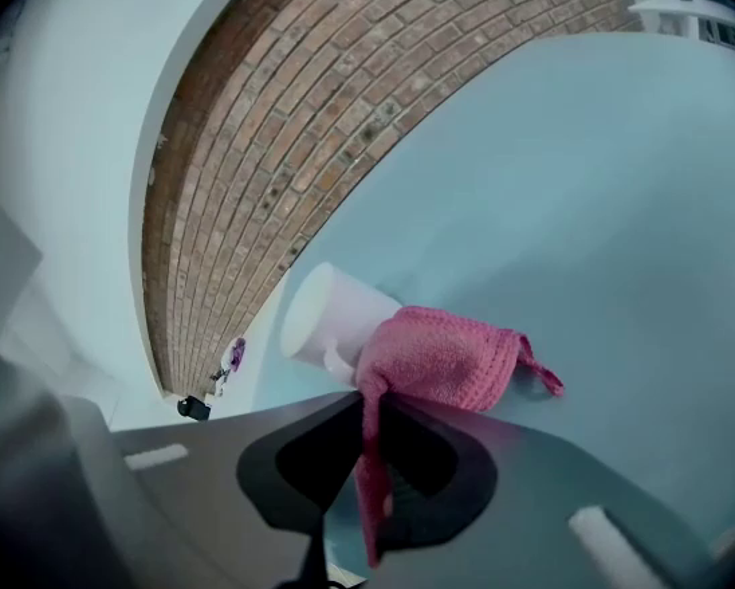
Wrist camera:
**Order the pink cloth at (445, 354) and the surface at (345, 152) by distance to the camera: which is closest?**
the pink cloth at (445, 354)

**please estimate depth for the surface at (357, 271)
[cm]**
32.2 cm

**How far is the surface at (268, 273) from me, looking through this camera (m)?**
0.815 m

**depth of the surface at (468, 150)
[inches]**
9.2 in

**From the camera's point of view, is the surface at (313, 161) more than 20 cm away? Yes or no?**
yes

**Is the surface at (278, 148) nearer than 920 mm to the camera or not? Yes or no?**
yes

